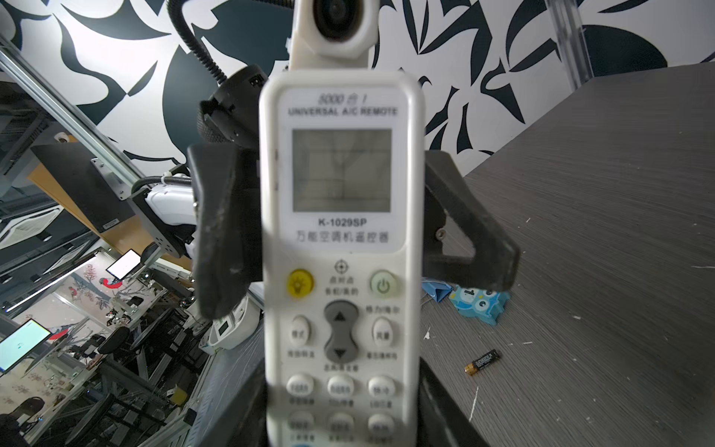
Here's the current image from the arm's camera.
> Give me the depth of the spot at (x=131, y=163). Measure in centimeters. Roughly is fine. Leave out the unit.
62
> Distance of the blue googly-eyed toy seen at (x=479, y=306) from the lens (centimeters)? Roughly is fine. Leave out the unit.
34
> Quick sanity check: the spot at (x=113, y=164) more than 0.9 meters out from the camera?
No
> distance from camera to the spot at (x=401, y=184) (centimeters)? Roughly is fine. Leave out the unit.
7
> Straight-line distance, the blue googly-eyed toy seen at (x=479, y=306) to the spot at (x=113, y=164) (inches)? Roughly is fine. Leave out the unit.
32
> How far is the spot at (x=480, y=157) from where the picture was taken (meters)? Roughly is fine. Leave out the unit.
0.70
